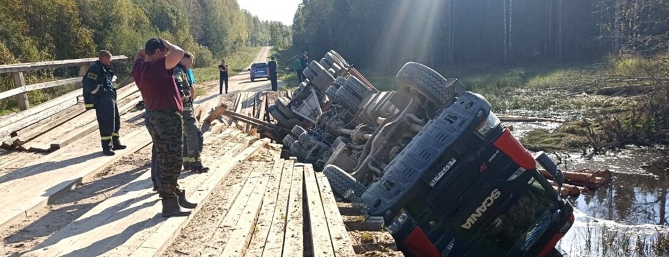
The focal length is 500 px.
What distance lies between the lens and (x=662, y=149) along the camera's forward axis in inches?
424

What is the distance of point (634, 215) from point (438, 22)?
98.6 feet

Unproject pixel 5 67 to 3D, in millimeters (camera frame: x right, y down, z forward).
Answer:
(-5416, -1000, 8188)

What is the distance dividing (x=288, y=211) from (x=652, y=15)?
11.3 meters

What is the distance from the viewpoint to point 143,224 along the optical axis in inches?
157

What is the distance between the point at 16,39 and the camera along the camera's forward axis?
19.0 m

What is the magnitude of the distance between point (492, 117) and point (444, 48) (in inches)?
1272

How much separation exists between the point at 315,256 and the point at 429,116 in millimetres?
3194

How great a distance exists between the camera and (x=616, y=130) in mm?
11766

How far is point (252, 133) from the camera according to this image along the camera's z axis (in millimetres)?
10711

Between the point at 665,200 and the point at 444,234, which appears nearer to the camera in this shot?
the point at 444,234

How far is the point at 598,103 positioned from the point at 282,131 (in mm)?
10498

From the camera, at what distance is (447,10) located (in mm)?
35781

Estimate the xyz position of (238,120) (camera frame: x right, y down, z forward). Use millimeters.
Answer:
(-2251, -185, 11625)

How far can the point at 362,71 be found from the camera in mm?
36219

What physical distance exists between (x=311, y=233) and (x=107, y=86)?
4291mm

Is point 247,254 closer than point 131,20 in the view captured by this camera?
Yes

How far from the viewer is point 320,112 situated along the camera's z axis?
11.1 meters

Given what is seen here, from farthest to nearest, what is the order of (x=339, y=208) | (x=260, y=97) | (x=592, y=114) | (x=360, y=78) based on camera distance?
(x=260, y=97) > (x=592, y=114) > (x=360, y=78) > (x=339, y=208)

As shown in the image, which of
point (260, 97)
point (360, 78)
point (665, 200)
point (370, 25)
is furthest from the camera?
point (370, 25)

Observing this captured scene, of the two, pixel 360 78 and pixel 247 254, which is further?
pixel 360 78

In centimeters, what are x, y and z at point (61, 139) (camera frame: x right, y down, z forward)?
(-406, 16, 741)

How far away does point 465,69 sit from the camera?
3250cm
